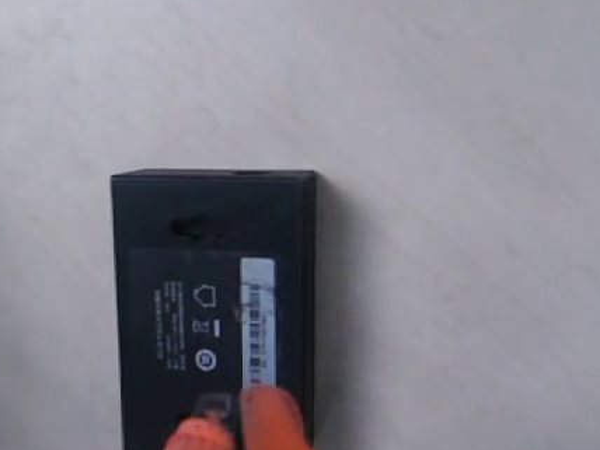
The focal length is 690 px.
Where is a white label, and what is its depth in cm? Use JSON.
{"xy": [257, 272], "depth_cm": 17.3}
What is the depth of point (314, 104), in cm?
18.4
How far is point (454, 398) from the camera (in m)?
0.189
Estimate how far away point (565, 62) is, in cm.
16.6
